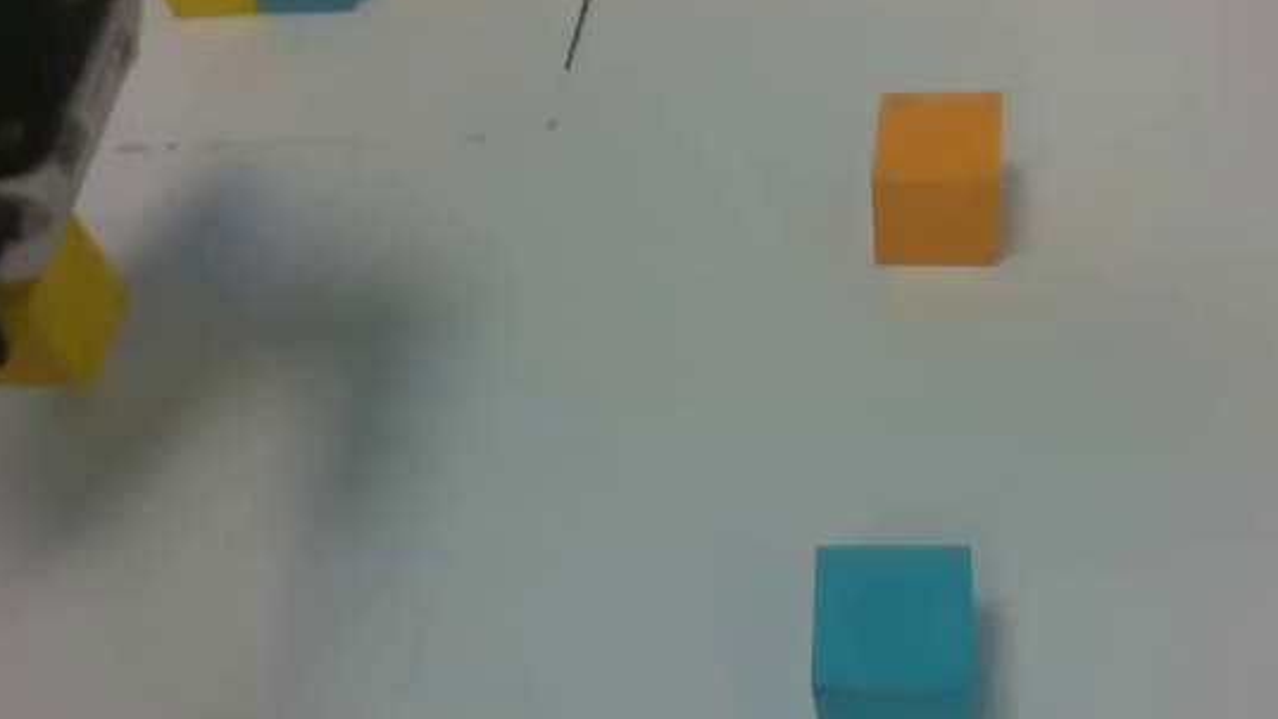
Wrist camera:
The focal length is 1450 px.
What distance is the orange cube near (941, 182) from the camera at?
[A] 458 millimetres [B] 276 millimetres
A

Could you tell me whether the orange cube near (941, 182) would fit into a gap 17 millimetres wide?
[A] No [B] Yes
A

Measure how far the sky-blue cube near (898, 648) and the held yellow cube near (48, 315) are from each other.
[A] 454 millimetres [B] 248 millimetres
B

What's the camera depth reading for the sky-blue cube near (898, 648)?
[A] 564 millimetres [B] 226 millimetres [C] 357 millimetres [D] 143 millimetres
C

